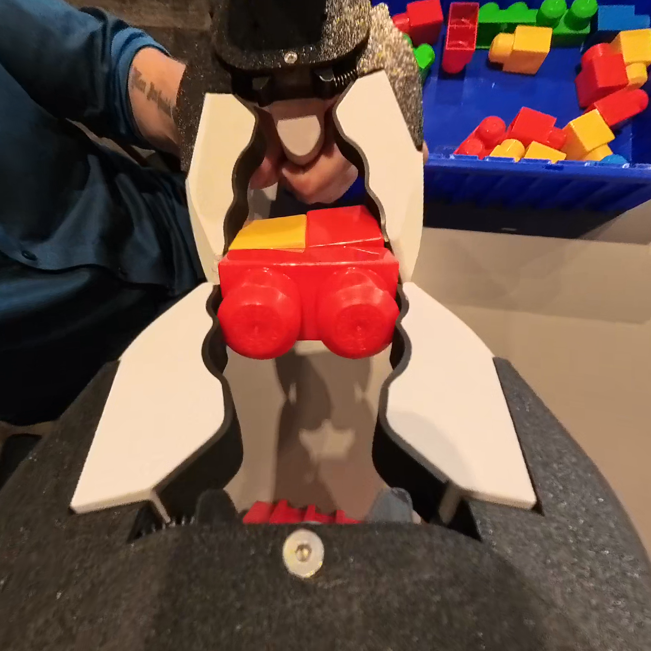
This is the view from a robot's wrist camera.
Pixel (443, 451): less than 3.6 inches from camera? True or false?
true
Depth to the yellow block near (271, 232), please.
5.6 inches
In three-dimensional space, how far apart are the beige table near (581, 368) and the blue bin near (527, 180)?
8.2 inches
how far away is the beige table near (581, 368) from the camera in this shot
15.3 inches
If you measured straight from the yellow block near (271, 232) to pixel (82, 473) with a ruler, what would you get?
4.1 inches
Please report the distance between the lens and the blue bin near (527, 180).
13.5 inches
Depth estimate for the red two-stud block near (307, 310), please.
4.9 inches
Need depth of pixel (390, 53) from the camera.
5.7 inches
